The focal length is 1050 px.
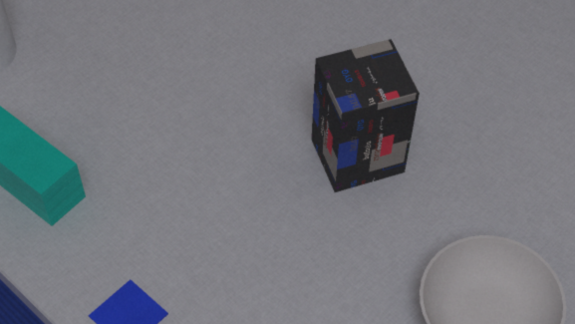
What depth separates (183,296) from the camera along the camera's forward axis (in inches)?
38.20

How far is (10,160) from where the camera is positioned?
98.6cm

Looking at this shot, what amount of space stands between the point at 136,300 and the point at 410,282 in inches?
10.03

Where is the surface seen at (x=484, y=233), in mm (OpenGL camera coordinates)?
(192, -70, -1011)

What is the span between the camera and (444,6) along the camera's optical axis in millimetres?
1181

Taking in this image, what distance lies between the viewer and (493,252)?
97.4 cm

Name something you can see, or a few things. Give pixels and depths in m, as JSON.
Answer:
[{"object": "bowl", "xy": [492, 301], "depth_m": 0.965}, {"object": "box", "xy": [363, 114], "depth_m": 0.941}, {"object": "block", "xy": [24, 163], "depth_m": 0.984}, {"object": "tile", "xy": [128, 315], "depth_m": 0.956}]

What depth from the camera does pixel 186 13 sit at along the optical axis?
46.02 inches

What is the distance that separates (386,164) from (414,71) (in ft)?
0.485

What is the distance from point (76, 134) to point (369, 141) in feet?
1.001

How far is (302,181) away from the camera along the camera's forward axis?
41.09 inches

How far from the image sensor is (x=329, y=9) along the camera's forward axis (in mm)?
1175

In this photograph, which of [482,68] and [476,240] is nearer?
[476,240]

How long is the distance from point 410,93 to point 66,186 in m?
0.333

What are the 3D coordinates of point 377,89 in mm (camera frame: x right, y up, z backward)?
(81, 66, -945)

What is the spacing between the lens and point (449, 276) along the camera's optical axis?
97.0 cm
